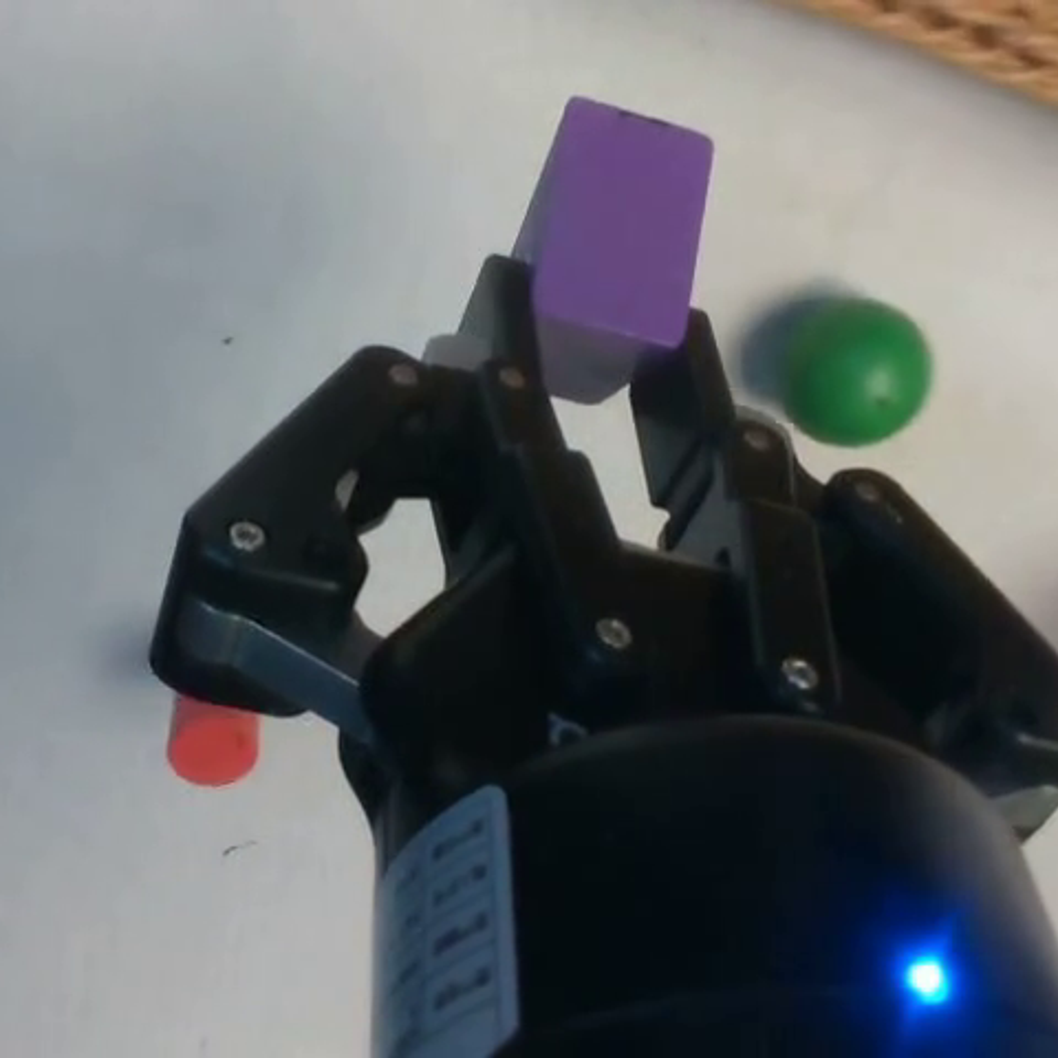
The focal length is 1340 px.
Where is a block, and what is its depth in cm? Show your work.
Location: (620, 230)
Endpoints: (566, 398), (650, 120)
Span in the image = sqrt((650 - 566)^2 + (398 - 120)^2) = 290 px
Actual span ≈ 4.7 cm
Distance from the camera = focal length * actual span / span in the image = 1340 * 4.7 / 290 = 21.7 cm
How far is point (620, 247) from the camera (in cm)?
21.5
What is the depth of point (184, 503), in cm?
43.4
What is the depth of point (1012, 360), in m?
0.41
